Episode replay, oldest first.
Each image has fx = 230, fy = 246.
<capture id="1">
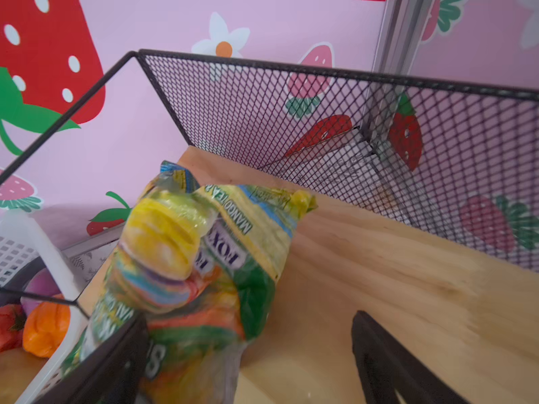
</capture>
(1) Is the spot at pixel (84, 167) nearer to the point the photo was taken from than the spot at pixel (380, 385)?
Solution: no
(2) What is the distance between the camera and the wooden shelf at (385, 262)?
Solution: about 13.9 centimetres
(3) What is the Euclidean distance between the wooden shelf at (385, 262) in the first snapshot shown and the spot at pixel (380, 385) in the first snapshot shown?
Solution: about 6.8 centimetres
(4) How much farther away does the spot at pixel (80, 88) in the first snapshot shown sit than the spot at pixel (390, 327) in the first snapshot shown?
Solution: about 9.9 centimetres
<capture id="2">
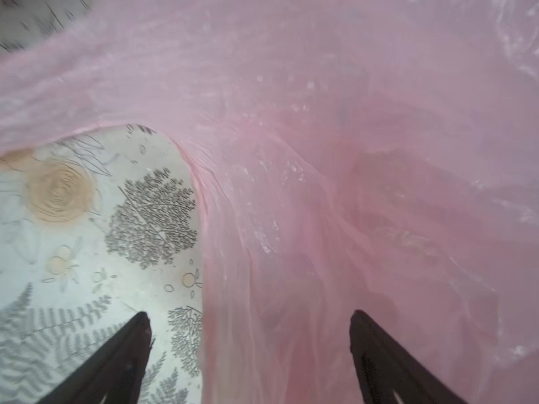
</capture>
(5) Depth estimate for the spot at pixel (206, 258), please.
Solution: about 15.8 centimetres
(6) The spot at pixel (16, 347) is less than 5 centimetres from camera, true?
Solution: no
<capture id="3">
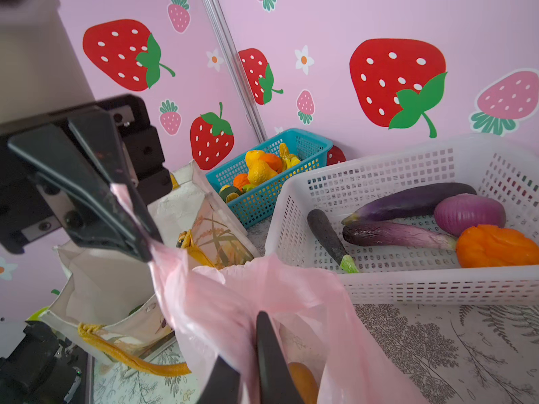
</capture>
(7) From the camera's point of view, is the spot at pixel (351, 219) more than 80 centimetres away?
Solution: no
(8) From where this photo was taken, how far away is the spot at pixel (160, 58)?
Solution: about 63.4 centimetres
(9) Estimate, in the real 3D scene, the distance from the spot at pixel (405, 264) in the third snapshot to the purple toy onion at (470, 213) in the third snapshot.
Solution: about 10.7 centimetres
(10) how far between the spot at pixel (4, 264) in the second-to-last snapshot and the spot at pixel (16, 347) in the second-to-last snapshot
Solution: about 4.7 centimetres
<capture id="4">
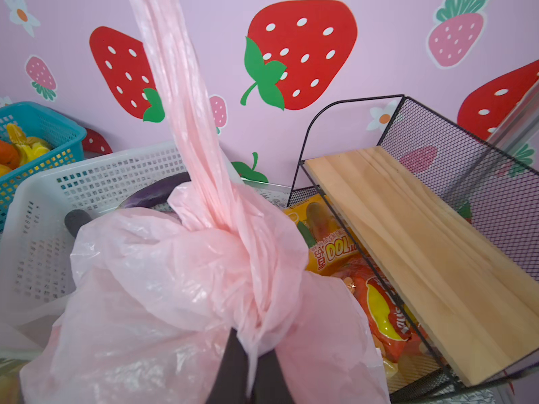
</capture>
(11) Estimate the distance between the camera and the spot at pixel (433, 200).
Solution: about 33.7 centimetres
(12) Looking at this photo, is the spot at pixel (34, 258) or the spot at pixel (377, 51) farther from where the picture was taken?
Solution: the spot at pixel (377, 51)
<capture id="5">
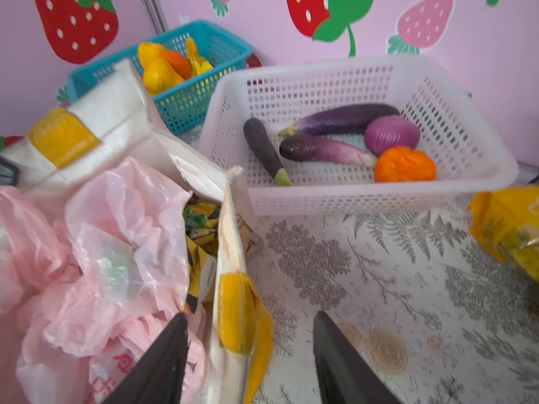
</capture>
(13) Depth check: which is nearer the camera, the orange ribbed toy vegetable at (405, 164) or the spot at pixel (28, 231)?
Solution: the spot at pixel (28, 231)
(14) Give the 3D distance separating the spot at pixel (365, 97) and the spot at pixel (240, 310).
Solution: about 41.2 centimetres
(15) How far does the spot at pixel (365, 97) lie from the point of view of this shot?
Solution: about 41.4 centimetres
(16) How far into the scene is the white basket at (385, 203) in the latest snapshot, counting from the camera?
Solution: about 29.8 centimetres
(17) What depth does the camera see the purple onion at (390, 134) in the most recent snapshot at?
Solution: about 34.4 centimetres
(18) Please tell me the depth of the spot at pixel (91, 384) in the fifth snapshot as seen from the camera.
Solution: about 15.3 centimetres
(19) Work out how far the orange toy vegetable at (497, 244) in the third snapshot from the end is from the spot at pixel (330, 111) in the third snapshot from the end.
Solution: about 43.9 centimetres
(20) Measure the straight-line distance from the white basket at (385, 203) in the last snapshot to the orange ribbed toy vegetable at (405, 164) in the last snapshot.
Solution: about 5.8 centimetres
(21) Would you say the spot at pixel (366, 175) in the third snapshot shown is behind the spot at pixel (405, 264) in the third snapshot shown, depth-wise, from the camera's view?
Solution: yes
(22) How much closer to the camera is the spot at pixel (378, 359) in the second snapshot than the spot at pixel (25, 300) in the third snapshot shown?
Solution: 48.9 centimetres
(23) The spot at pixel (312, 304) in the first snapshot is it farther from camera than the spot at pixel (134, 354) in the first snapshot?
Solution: yes
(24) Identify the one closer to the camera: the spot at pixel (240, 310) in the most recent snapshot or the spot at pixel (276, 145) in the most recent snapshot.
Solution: the spot at pixel (240, 310) in the most recent snapshot
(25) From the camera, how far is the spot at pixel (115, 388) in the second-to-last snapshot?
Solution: about 8.7 centimetres
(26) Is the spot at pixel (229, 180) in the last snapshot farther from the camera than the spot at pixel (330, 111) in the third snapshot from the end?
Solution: no
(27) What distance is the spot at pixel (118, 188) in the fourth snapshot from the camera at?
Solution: about 44.7 centimetres
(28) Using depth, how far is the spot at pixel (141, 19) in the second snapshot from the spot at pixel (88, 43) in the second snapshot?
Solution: about 3.8 centimetres
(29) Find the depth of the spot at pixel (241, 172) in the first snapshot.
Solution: about 18.5 centimetres
